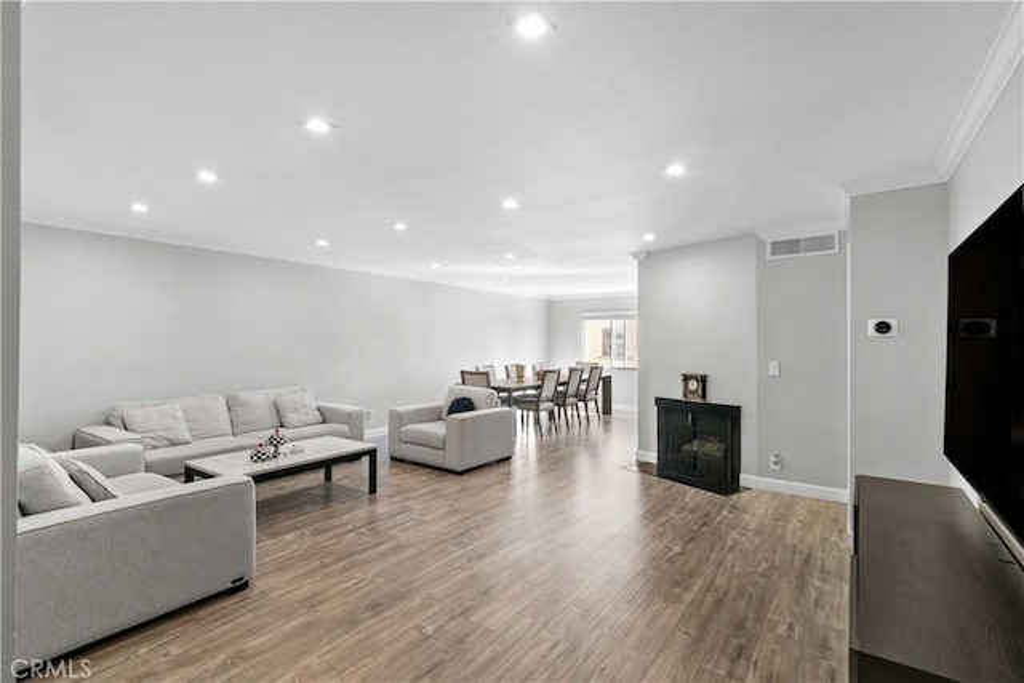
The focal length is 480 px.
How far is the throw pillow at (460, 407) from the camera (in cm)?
558.2
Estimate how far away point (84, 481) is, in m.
2.512
